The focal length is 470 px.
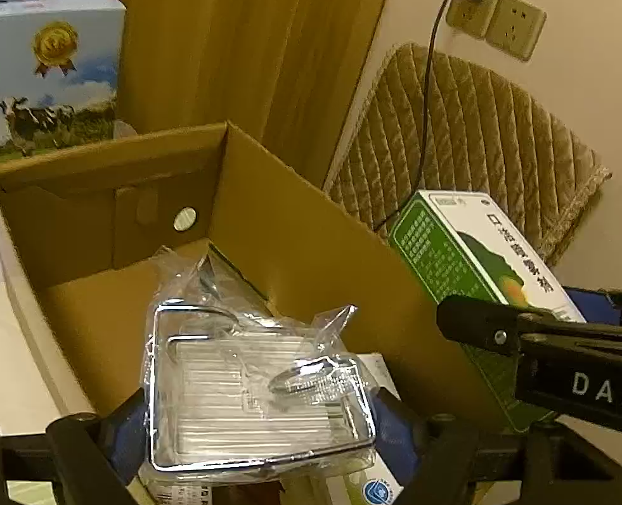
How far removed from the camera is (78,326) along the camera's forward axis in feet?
1.13

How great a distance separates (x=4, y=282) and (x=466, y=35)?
744mm

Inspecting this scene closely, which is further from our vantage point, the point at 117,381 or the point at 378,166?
the point at 378,166

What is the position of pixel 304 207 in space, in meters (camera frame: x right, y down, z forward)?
(-0.005, -0.035, 0.363)

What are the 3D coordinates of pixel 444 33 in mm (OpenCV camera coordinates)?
(234, -377, 733)

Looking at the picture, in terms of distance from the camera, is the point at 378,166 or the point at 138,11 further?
the point at 378,166

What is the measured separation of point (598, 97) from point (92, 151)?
0.65 meters

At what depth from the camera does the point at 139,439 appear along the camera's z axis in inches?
4.49

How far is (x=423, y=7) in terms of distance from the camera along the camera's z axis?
749 mm

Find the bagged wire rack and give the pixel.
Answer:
[257, 395]

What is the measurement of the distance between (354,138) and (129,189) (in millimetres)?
555

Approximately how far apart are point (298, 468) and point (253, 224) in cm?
30.6

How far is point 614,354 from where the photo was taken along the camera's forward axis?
10.6 centimetres

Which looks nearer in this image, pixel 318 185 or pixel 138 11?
pixel 138 11

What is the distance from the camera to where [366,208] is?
0.85 metres

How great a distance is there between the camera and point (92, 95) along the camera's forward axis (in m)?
0.44

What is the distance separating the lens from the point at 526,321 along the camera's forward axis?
5.82 inches

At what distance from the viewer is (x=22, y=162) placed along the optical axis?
0.922 feet
